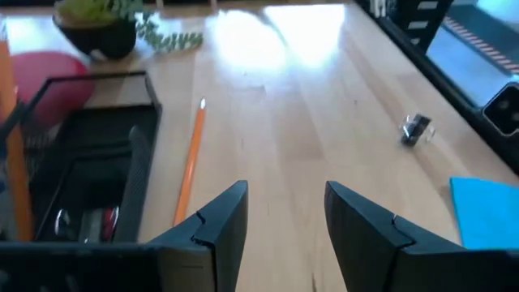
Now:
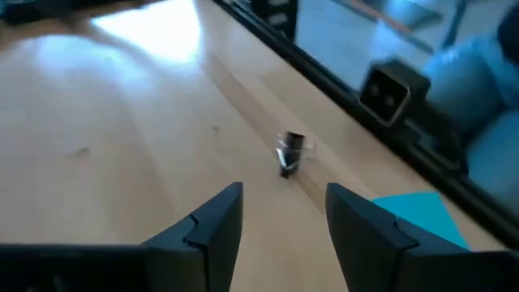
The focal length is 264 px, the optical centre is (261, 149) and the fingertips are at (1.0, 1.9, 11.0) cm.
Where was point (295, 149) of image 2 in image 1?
[422, 125]
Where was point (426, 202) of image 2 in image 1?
out of view
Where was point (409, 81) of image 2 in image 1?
out of view
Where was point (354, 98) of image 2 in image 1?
[478, 110]
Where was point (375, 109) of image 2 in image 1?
[497, 123]
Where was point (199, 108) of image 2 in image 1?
[344, 85]
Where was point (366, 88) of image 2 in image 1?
[493, 102]
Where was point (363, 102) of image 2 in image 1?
[487, 115]
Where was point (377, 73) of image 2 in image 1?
[511, 90]
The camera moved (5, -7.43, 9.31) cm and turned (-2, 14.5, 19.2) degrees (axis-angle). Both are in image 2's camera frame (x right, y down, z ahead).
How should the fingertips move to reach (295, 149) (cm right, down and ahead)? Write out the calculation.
Match in image 1: (422, 125)
Lens distortion: small
Without the rotation = (422, 125) rotated by (2, -14.5, -19.2) degrees = (327, 82)
Parallax in y = 82 - 149 = -67 px
Pixels from centre = 82 - 149 = -67 px
Depth = (focal length * move down - pixels from centre * move ahead) / parallax = (264 * (-7.43) - (-67) * 9.31) / (-67) = (-1961.52 - (-623.77)) / (-67) = -1337.75 / (-67) = 20.0 cm
Right of the camera = (x - centre x) * depth / focal length = (295 - 261) * 20.0 / 264 = 2.6 cm
Down from the camera = (y - centre y) * depth / focal length = (149 - 149) * 20.0 / 264 = 0.0 cm
From the fingertips = (right, down, depth) - fingertips = (2.6, 0.0, 20.0) - (1.0, 1.9, 11.0) = (1.6, -1.9, 9.0) cm
If I closed now, would that point be between the fingertips? no
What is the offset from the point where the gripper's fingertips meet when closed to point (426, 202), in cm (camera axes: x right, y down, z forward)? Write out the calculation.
Match in image 1: out of view, so can't triangulate
Depth ~ 19.4 cm
Right of the camera = (x - centre x) * depth / focal length = (426 - 261) * 19.4 / 264 = 12.1 cm
Down from the camera = (y - centre y) * depth / focal length = (202 - 149) * 19.4 / 264 = 3.9 cm
From the fingertips = (right, down, depth) - fingertips = (12.1, 3.9, 19.4) - (1.0, 1.9, 11.0) = (11.1, 2.0, 8.4) cm
If I closed now, would that point be between the fingertips? no
